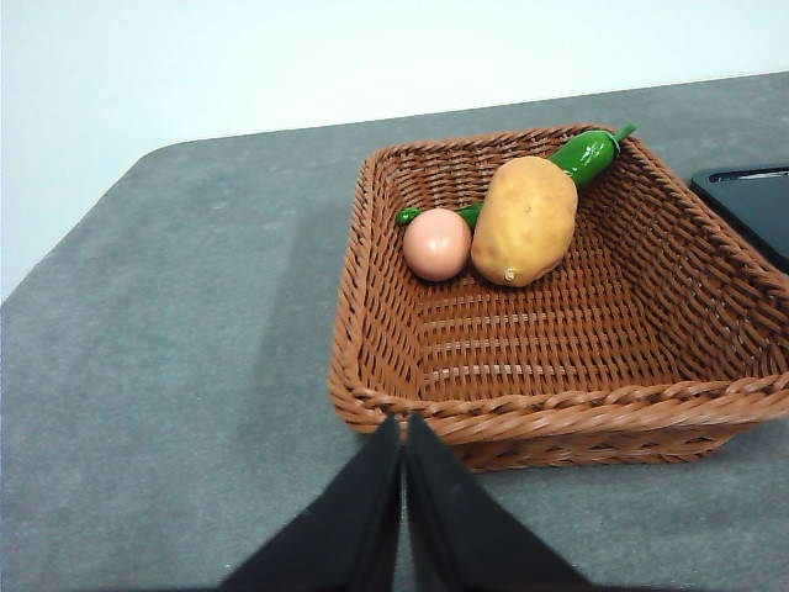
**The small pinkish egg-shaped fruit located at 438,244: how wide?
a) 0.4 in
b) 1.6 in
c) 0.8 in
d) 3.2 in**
b

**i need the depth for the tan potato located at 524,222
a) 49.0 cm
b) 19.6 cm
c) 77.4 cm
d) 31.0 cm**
d

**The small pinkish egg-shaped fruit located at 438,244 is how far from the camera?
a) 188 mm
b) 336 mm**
b

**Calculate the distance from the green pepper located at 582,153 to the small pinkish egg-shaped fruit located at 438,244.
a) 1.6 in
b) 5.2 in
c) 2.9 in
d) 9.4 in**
b

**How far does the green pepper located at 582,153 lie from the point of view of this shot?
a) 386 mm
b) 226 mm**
a

